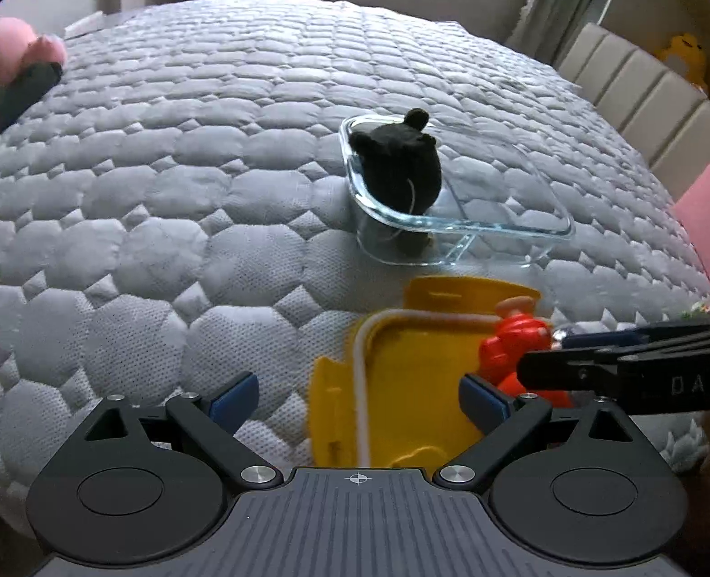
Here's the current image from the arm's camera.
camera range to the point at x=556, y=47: 1425 millimeters
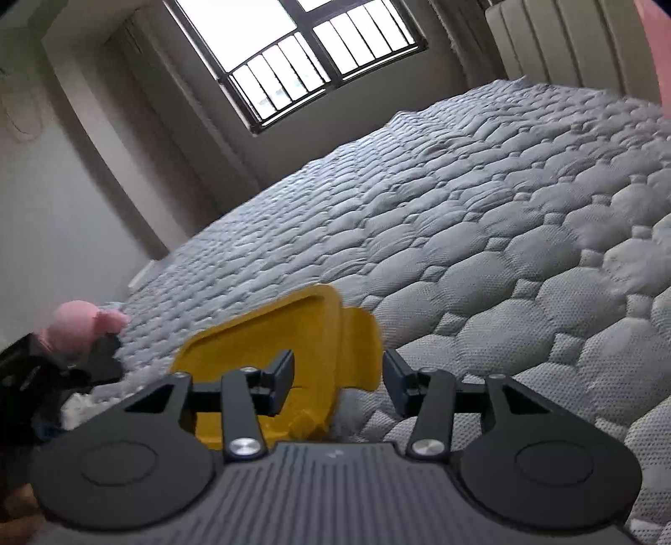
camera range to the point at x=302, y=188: 926 millimeters
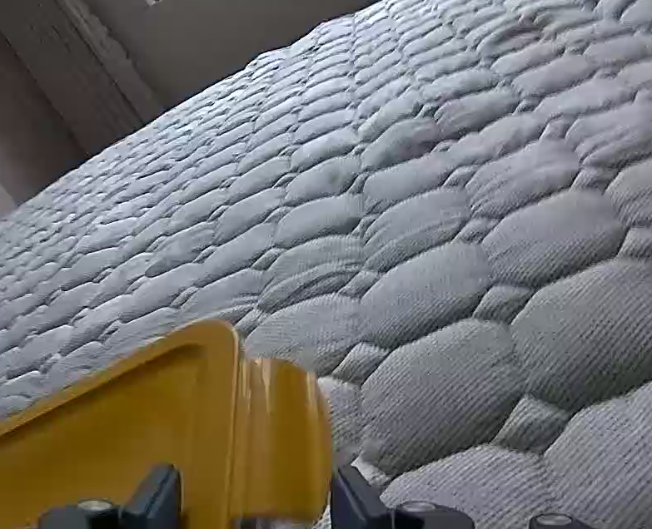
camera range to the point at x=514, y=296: 271 millimeters
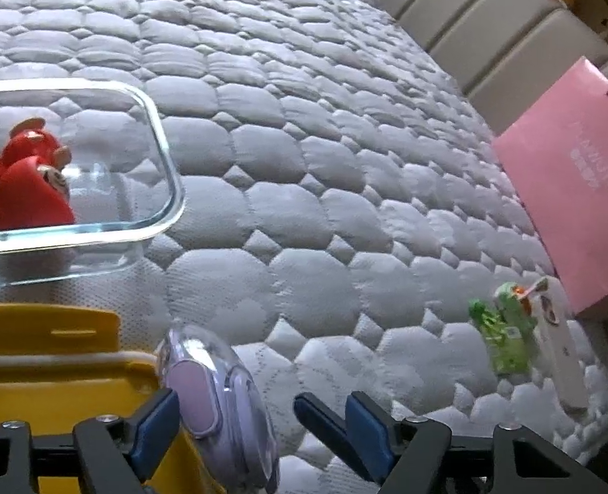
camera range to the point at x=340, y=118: 484 millimeters
